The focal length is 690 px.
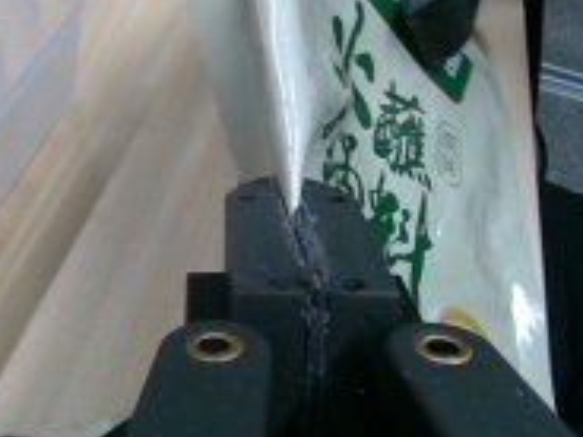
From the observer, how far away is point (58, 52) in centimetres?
21.9

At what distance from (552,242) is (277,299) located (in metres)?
0.308

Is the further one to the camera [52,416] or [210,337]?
[52,416]

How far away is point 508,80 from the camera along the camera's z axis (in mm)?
325

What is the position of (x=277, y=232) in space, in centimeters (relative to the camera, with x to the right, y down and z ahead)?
(-0.2, 0.2, 9.1)

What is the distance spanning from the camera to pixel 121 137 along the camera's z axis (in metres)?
0.259

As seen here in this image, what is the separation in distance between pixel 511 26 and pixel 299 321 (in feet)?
1.033

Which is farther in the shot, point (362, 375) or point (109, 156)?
point (109, 156)

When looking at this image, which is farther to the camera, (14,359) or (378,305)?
(14,359)

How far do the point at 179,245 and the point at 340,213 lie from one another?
14.4 centimetres

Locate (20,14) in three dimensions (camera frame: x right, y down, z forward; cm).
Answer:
(-9.6, -7.2, 23.1)

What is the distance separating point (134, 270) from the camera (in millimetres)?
225

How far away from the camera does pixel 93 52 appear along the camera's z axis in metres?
0.285

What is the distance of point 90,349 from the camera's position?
205 mm

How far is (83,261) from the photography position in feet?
0.732

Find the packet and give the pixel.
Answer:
(362, 112)

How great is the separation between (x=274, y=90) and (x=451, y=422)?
0.058m

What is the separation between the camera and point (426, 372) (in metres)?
0.070
